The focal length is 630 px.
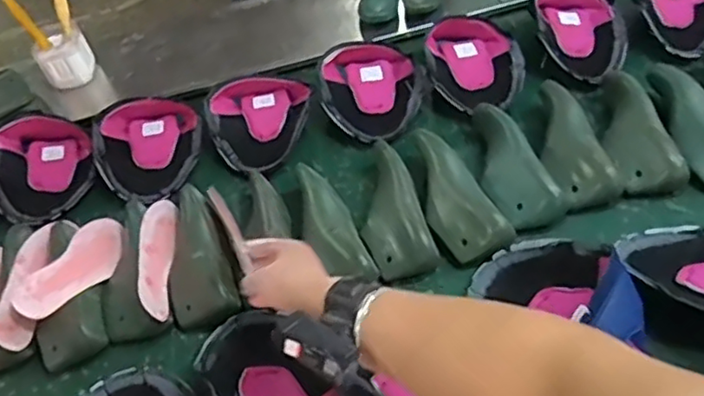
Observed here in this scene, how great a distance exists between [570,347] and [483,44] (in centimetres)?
73.3

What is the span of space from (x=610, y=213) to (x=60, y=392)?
71.8 centimetres

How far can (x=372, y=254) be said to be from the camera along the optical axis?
31.58 inches

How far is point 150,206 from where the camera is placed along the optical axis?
0.881m

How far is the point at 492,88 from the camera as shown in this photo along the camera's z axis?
0.988 metres

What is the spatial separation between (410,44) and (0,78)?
29.26 inches

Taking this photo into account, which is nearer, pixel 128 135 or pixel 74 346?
pixel 74 346

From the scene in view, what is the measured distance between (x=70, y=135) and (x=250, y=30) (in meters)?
0.369

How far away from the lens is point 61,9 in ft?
3.702

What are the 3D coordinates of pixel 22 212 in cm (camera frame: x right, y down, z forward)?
(-49.7, 2.2, 95.4)

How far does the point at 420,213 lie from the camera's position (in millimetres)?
801

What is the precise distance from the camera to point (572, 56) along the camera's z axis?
3.357 ft

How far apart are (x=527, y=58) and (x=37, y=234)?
2.506ft

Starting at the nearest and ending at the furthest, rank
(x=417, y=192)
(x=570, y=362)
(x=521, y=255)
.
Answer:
(x=570, y=362)
(x=521, y=255)
(x=417, y=192)

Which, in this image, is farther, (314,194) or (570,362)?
(314,194)

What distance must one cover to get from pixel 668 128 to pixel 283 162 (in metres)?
0.541

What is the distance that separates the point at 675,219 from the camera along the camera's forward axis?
0.814 meters

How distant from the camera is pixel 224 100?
1006 millimetres

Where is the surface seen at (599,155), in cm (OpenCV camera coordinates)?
(32.3, -5.6, 82.6)

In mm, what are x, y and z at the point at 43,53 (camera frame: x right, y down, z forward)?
(-545, -255, 1120)

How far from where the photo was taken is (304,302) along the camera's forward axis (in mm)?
552

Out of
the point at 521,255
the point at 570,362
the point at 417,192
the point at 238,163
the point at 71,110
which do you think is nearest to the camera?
the point at 570,362

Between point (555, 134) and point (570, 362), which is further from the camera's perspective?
point (555, 134)
